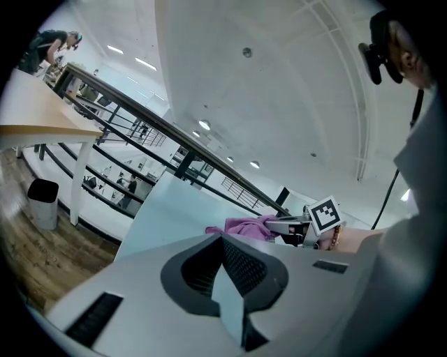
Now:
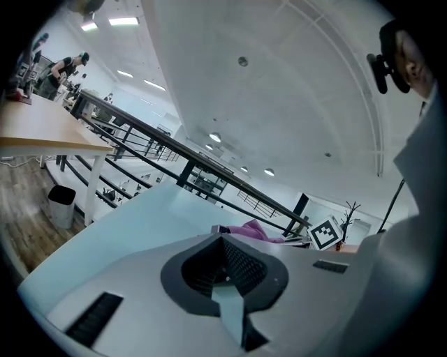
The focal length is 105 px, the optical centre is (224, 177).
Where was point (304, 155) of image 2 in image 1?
[290, 152]
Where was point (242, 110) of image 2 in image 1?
[235, 100]
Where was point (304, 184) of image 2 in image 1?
[287, 179]
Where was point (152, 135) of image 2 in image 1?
[149, 120]
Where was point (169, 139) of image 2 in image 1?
[168, 126]
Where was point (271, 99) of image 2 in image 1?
[267, 94]
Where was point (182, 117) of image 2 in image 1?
[172, 101]
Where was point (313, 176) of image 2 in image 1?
[296, 172]
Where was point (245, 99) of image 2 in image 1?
[241, 90]
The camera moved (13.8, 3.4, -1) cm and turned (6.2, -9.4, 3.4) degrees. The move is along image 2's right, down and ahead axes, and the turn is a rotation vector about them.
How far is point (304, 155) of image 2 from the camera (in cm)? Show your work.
In image 1: (290, 152)
Lens distortion: too large to triangulate
Depth by eye ~ 304.7 cm
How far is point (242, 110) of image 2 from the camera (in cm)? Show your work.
In image 1: (235, 100)
Lens distortion: too large to triangulate
Depth by eye ~ 312.7 cm
